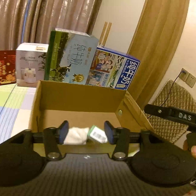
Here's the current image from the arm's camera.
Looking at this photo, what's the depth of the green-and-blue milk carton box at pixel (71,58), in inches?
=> 17.7 in
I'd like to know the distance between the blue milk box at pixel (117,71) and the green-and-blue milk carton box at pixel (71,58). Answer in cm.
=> 26.3 cm
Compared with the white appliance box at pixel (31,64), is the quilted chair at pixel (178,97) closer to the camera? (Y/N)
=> N
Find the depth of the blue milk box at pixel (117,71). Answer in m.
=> 0.599 m
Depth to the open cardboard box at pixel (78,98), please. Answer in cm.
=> 40.2 cm
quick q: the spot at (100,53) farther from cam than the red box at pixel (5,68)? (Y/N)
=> Y
